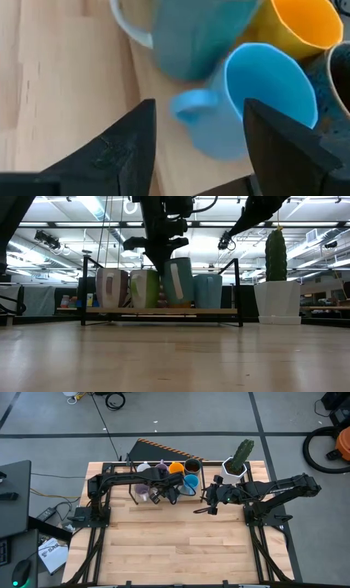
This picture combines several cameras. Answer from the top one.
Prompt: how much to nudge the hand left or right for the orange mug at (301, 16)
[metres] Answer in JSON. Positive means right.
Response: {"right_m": 0.134}

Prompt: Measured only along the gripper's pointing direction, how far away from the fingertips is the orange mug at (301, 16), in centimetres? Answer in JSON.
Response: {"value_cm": 24.0}

